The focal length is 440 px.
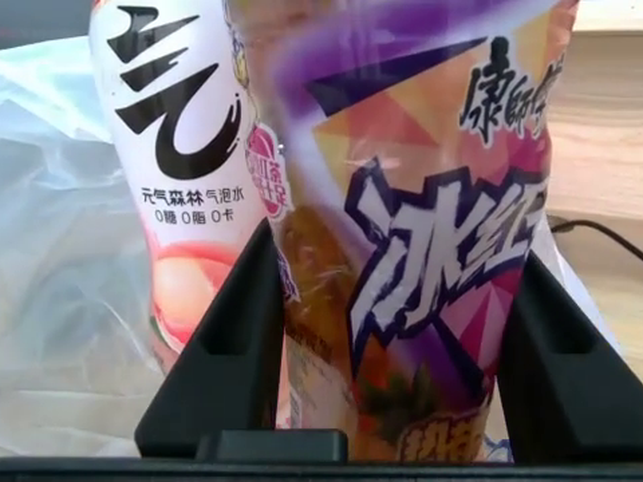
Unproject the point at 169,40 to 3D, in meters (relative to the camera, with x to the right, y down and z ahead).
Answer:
(-0.044, -0.059, 0.131)

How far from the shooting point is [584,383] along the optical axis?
0.07 m

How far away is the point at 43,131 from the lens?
0.20m

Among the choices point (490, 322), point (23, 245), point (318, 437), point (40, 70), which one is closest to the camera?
point (318, 437)

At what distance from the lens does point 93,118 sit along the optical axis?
0.624ft

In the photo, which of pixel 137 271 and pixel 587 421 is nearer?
pixel 587 421

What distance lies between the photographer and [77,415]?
200 millimetres

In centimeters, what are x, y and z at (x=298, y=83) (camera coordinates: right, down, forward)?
(-0.3, -2.4, 6.7)

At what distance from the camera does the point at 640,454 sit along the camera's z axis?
0.06m

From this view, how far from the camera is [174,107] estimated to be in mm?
138

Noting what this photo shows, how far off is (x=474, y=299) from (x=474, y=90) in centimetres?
3.9

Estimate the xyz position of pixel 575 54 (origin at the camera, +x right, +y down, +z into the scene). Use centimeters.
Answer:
(21.7, -16.0, 35.9)

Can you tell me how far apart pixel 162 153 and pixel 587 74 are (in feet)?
1.23

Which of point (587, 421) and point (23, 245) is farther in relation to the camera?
point (23, 245)

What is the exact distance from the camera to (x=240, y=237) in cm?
16.4

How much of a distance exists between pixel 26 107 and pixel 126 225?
6.8cm

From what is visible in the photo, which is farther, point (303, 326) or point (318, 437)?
point (303, 326)

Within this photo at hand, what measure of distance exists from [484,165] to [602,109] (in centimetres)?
38.7

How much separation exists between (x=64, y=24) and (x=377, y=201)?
1.377 ft

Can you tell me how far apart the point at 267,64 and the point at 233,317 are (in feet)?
0.17

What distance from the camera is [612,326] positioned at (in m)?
0.25

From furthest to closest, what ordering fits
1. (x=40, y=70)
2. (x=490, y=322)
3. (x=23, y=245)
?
1. (x=23, y=245)
2. (x=40, y=70)
3. (x=490, y=322)

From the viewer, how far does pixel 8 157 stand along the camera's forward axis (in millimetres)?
202
